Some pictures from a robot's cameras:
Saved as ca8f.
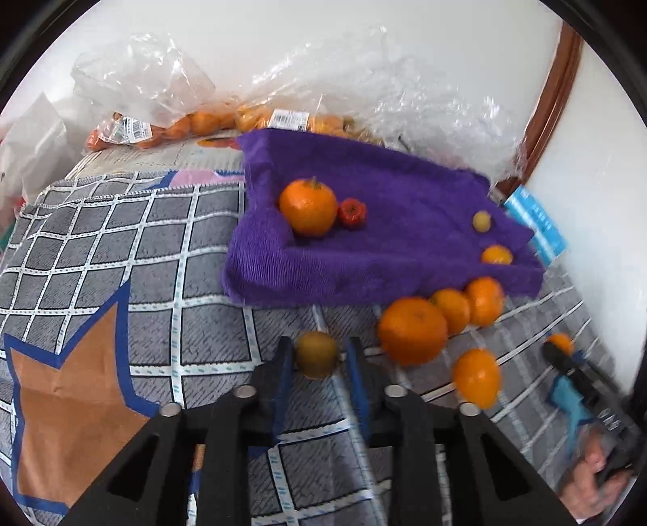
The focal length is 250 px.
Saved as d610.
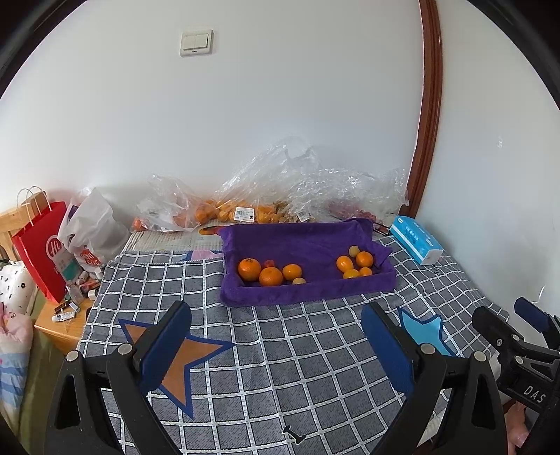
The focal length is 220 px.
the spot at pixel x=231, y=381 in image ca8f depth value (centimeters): 10.8
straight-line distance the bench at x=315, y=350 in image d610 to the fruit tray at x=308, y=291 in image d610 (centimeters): 10.6
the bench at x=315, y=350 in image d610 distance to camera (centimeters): 28.7
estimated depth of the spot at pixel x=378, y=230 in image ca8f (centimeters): 21.2
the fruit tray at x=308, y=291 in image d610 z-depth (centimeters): 35.9
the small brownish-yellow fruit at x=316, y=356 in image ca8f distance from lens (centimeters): 10.8
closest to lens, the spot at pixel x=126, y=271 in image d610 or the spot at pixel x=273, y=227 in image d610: spot at pixel x=126, y=271 in image d610
